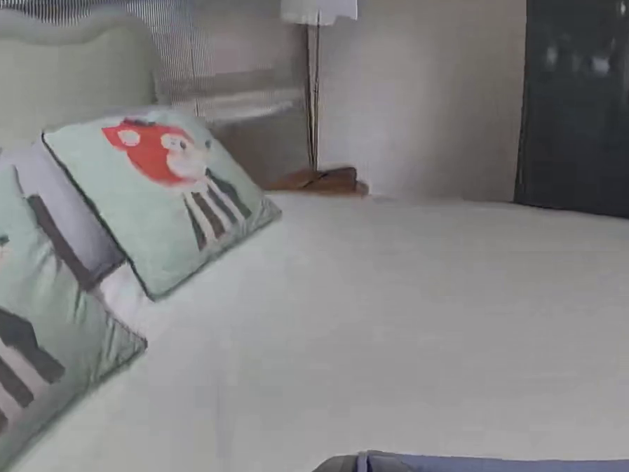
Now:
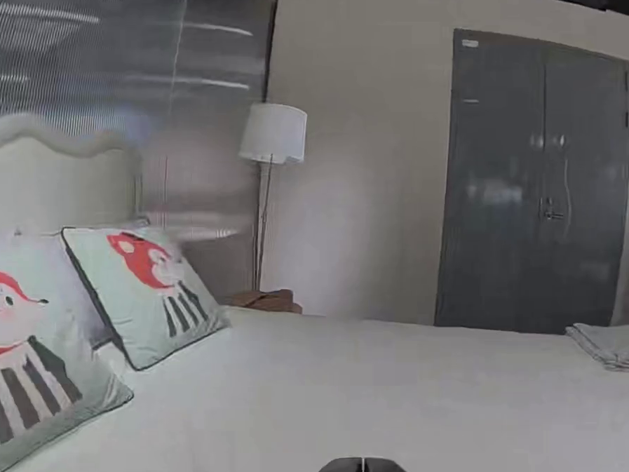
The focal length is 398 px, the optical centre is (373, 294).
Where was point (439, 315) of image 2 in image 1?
[519, 192]
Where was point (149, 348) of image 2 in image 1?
[168, 268]
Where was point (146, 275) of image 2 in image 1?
[158, 170]
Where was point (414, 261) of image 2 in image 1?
[491, 130]
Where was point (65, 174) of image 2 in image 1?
[56, 68]
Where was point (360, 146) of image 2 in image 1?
[423, 3]
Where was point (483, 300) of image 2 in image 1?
[569, 177]
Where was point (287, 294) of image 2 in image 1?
[349, 172]
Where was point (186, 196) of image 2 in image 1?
[221, 71]
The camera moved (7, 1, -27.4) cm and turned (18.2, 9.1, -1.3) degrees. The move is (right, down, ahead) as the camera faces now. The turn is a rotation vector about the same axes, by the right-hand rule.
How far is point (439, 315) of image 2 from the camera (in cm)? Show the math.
In image 1: (519, 192)
Lens distortion: too large to triangulate
Estimated depth ≈ 293.2 cm
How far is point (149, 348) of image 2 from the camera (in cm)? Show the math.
In image 1: (168, 268)
Lens distortion: too large to triangulate
Estimated depth ≈ 83.3 cm
